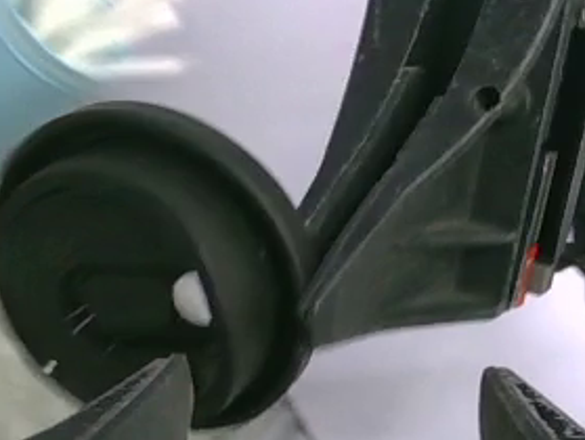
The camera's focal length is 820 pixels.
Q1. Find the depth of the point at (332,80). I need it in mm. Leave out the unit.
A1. 764

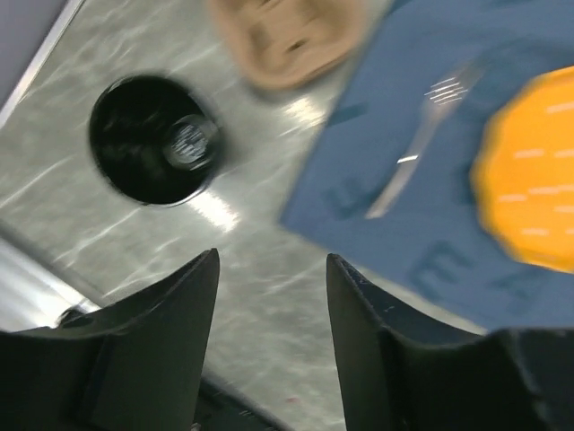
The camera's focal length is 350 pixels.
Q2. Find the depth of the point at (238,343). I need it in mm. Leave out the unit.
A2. 386

